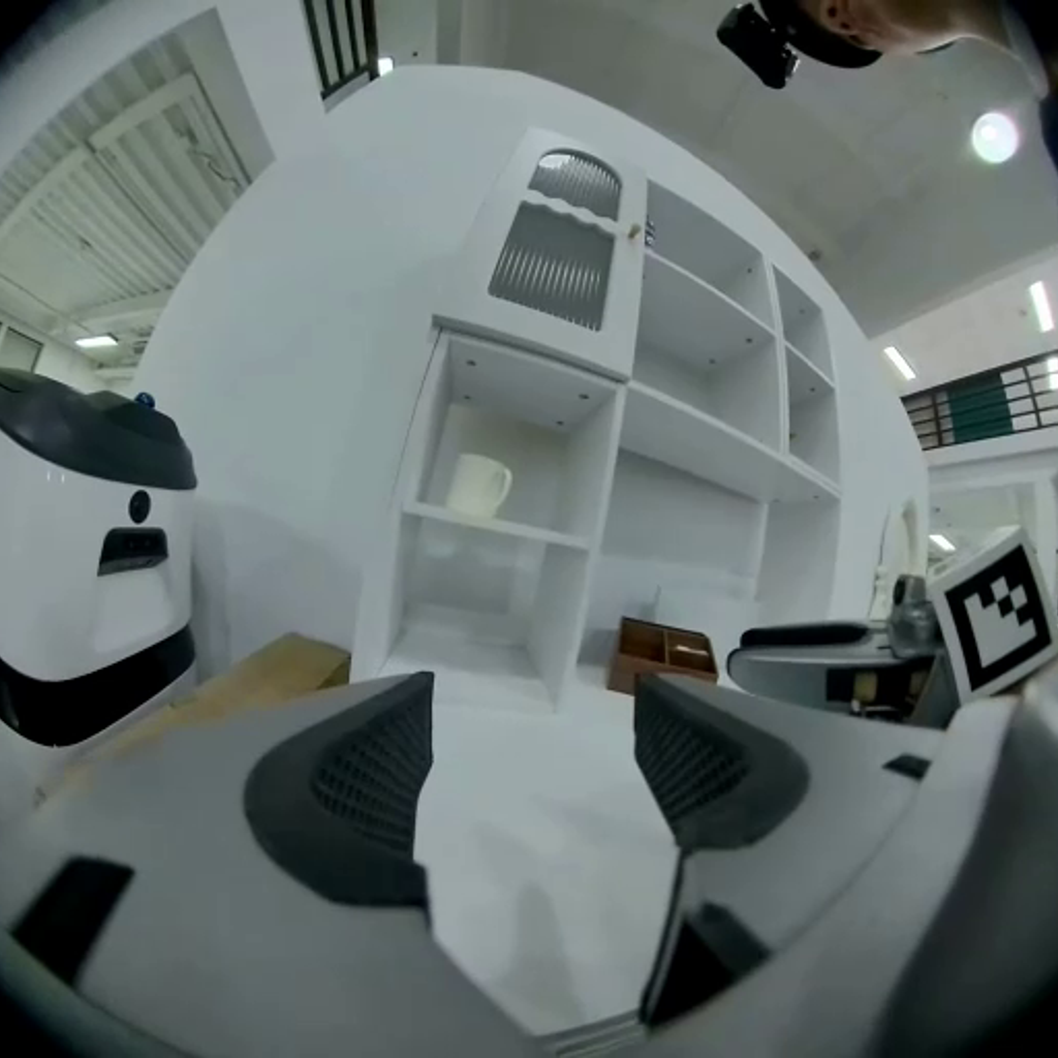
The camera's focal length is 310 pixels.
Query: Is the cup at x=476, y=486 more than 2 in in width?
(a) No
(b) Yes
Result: b
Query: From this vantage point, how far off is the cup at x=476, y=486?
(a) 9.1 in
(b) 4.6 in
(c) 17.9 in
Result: c
